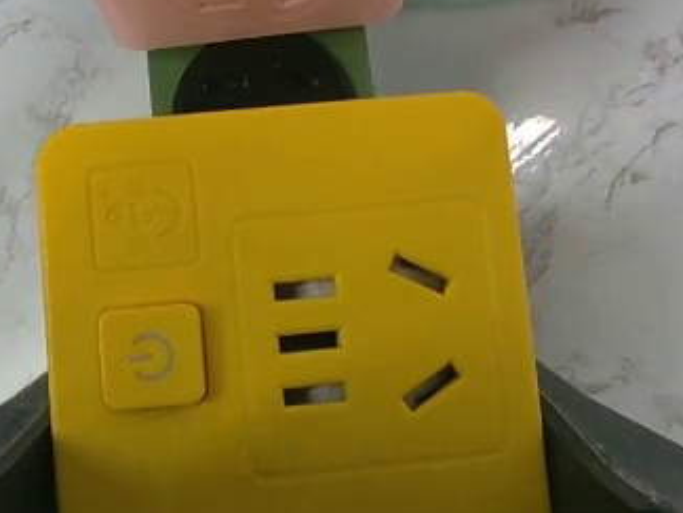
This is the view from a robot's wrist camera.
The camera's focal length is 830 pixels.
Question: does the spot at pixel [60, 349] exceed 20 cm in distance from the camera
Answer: No

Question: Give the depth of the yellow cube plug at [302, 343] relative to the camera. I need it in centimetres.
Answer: Roughly 9.9 cm

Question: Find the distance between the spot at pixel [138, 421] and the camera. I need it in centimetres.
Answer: Roughly 9.6 cm

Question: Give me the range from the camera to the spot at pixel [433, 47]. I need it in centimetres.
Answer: Roughly 21.1 cm

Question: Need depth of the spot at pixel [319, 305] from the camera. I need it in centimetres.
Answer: Roughly 9.9 cm

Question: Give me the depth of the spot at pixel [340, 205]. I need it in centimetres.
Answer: Roughly 10.1 cm

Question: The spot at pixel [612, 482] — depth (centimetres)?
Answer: Roughly 8.3 cm

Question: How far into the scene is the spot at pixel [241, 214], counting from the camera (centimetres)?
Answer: Roughly 10.0 cm

